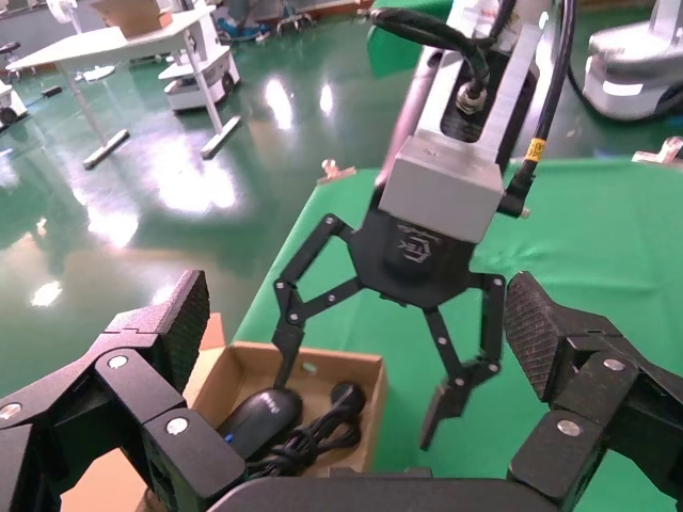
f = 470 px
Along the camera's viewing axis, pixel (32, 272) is 7.3 ft out.
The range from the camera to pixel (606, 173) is 2.3 ft.
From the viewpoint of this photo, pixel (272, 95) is 11.2 ft away.
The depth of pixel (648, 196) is 2.1 ft.
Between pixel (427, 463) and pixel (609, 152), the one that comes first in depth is pixel (427, 463).
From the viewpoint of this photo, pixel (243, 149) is 9.2 ft away.
